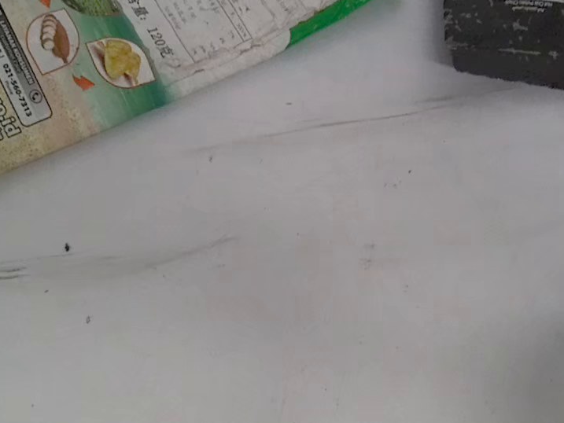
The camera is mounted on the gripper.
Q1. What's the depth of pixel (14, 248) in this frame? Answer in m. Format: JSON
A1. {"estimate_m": 0.242}

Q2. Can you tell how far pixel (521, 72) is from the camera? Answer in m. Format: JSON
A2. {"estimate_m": 0.318}

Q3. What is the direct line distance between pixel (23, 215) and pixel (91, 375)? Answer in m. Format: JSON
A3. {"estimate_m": 0.079}

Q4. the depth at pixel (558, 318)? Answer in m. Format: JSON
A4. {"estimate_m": 0.283}

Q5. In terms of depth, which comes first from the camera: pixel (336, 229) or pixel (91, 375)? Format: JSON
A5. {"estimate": "pixel (91, 375)"}

